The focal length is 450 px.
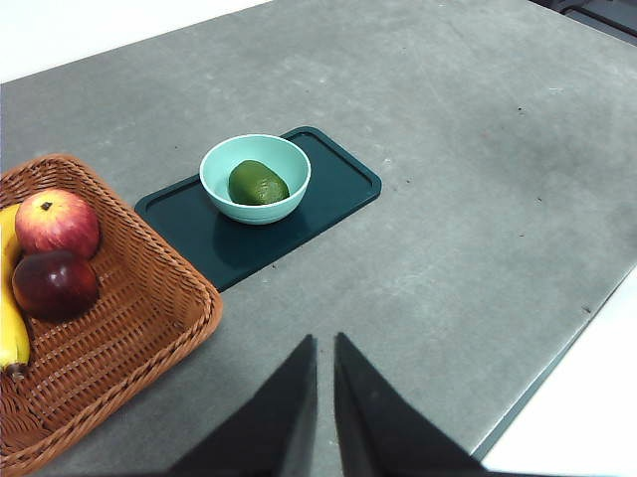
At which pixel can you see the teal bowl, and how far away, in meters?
(220, 160), 0.509 meters

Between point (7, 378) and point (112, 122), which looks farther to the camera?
point (112, 122)

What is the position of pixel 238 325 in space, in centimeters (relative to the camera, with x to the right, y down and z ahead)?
(-8.5, 8.3, 43.5)

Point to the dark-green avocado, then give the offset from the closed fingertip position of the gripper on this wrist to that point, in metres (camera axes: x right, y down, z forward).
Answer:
(258, 184), offset (-0.074, -0.089, 0.364)

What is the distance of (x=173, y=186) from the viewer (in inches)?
21.29

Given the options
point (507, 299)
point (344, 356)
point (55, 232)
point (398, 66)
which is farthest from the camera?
point (398, 66)

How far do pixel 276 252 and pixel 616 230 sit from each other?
40.2 cm

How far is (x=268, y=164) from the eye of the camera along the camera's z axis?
0.528m

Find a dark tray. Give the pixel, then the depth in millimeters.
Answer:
[338,188], 556 millimeters

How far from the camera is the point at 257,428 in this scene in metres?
0.078

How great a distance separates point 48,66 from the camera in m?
0.696

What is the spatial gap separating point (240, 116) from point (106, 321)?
0.347m

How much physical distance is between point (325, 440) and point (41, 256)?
0.287 m

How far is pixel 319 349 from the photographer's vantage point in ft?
1.386

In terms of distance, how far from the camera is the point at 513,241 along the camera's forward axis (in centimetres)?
51.9

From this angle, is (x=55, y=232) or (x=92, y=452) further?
(x=55, y=232)

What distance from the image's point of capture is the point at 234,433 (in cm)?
7.6

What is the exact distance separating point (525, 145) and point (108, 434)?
1.967 feet

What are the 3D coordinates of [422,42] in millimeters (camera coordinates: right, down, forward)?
(171, -351, 808)

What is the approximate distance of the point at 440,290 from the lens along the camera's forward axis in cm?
47.1
